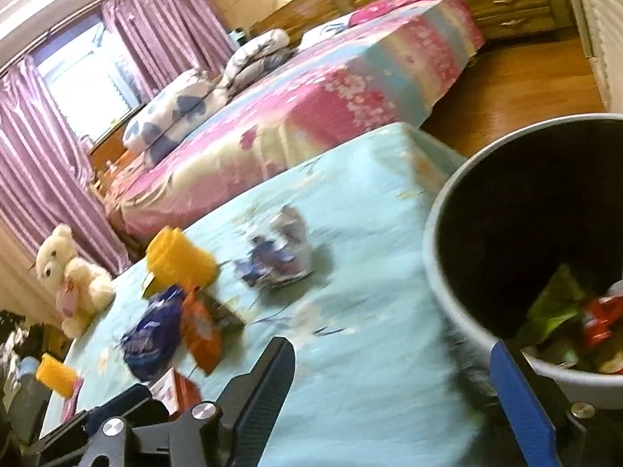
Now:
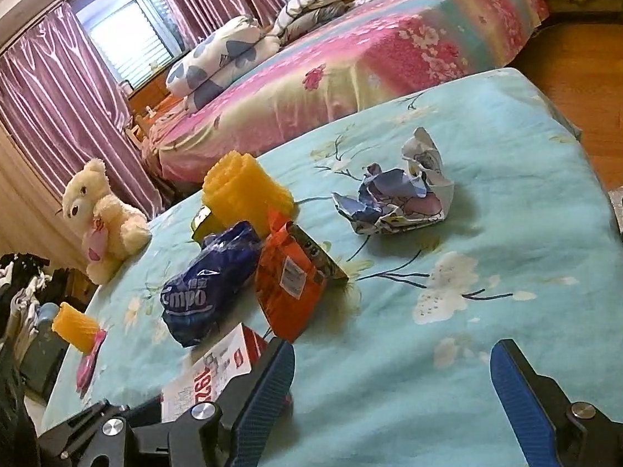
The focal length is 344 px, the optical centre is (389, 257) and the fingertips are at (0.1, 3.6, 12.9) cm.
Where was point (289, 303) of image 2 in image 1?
[204, 344]
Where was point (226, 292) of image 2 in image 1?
[168, 338]
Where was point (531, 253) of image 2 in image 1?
[359, 297]
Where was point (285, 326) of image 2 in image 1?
[203, 361]
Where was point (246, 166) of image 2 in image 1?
[175, 240]
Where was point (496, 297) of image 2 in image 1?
[332, 333]
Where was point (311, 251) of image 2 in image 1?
[214, 307]
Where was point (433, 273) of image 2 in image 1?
[293, 317]
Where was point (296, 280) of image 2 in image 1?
[206, 329]
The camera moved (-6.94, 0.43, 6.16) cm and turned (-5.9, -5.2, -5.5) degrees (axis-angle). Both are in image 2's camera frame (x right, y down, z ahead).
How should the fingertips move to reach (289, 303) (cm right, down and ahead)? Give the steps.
Same point in image 1: (204, 344)
Lens distortion: too large to triangulate
Depth by eye ≈ 18.4 cm
Right of the camera ≈ -5.6 cm
Down from the camera ≈ 2.5 cm
From the fingertips = (right, down, depth) - fingertips = (-5.6, 2.5, 18.4) - (0.1, 3.6, 12.9) = (-5.7, -1.1, 5.5) cm
Between the fingers? no
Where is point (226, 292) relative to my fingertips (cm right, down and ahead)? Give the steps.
Same point in image 1: (168, 338)
Lens distortion: too large to triangulate
Depth by eye ≈ 22.1 cm
Right of the camera ≈ -11.5 cm
Down from the camera ≈ 2.5 cm
From the fingertips = (right, down, depth) - fingertips = (-11.5, 2.5, 22.1) - (0.1, 3.6, 12.9) = (-11.6, -1.1, 9.2) cm
Between the fingers? no
